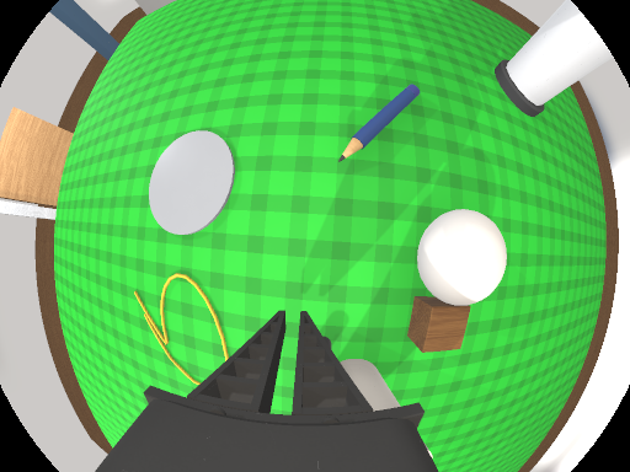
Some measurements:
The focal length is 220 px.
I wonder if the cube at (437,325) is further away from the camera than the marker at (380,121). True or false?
False
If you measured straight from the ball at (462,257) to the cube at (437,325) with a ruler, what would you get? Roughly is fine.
5 cm
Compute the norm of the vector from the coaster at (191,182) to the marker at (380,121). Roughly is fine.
17 cm
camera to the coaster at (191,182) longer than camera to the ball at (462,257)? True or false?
True
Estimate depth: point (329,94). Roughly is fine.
17 cm
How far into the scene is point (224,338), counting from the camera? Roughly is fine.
17 cm
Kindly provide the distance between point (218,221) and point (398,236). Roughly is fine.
15 cm
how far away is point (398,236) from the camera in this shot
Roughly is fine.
16 cm
